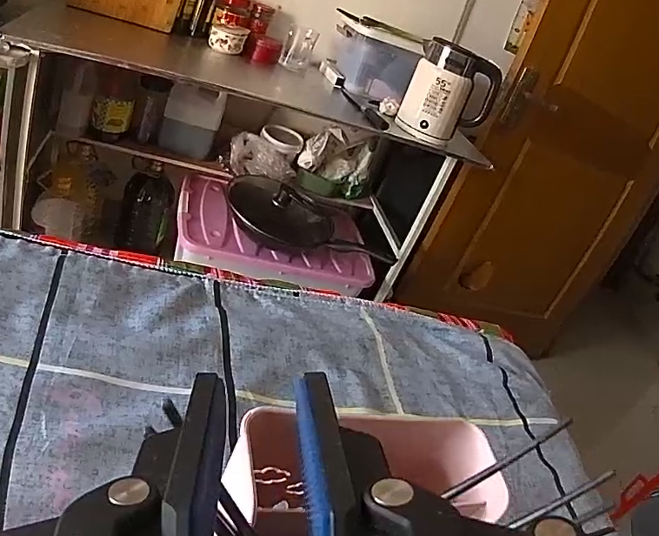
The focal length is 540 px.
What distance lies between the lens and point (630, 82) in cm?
136.9

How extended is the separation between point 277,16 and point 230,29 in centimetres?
20.0

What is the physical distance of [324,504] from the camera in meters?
0.078

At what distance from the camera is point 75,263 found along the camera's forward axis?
1.552 ft

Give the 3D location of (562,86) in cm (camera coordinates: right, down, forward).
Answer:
(66.5, -49.5, 133.7)

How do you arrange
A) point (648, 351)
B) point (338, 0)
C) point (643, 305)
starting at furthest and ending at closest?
point (643, 305) → point (648, 351) → point (338, 0)

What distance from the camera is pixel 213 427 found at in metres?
0.100

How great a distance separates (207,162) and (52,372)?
1.177m

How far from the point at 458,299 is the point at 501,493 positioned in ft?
4.937

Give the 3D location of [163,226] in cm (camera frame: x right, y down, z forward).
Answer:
(-48.5, -12.0, 151.6)

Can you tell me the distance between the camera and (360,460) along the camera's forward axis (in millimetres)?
92

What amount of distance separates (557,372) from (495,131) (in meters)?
1.177

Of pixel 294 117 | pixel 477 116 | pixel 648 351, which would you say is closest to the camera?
pixel 477 116

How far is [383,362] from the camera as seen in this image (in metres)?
0.545

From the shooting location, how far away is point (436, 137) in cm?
124.4

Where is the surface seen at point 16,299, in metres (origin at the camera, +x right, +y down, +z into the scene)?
(-0.271, 0.030, 0.408)

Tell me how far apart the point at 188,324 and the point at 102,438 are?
6.01 inches

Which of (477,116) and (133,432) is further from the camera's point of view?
(477,116)

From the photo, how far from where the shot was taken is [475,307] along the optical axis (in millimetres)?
1787

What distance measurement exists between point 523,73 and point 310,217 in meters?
0.703

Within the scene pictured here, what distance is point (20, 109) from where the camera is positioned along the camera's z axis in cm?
98.4

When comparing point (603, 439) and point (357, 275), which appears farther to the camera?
point (603, 439)

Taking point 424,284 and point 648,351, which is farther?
point 648,351
